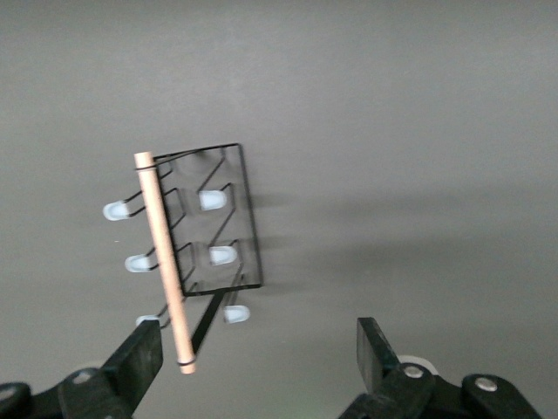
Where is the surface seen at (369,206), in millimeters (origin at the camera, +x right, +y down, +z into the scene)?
(129, -10, 499)

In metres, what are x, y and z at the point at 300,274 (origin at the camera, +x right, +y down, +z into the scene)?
(0.029, 0.096, 0.530)

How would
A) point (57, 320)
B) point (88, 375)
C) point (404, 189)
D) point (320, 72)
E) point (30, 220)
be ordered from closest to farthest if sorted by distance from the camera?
point (88, 375), point (320, 72), point (404, 189), point (30, 220), point (57, 320)

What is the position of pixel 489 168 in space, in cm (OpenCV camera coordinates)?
(29.6, -6.3, 47.8)

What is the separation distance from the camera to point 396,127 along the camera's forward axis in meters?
0.471

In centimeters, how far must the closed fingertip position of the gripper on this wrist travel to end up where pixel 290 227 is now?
35.2

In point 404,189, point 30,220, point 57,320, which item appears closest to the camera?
point 404,189

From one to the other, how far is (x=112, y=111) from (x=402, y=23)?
1.376 ft

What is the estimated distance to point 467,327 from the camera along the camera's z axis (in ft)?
1.759

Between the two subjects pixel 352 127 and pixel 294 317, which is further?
pixel 294 317

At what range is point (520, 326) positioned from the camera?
20.92 inches

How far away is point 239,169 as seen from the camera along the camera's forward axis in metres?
0.496

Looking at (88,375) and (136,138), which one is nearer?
(88,375)

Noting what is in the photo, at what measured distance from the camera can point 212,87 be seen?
1.546 ft

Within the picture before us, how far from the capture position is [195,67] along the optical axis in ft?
1.529

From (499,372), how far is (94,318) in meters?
0.680

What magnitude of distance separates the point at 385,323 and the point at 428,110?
330 millimetres

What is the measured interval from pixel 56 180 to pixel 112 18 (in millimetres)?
250

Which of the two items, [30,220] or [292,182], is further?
[30,220]

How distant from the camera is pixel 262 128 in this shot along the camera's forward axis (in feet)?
1.577

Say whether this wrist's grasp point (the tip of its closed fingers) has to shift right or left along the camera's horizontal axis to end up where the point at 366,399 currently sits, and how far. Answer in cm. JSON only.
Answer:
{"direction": "right", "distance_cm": 3.2}

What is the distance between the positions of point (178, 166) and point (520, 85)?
48.7 cm

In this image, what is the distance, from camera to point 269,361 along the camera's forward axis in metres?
0.569

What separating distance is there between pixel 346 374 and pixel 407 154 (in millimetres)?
373

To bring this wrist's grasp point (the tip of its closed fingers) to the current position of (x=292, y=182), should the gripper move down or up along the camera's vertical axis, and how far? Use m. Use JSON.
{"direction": "up", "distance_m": 0.108}

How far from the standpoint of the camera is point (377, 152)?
1.577 feet

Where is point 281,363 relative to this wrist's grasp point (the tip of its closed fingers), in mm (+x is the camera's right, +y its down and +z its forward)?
(9, 191, 405)
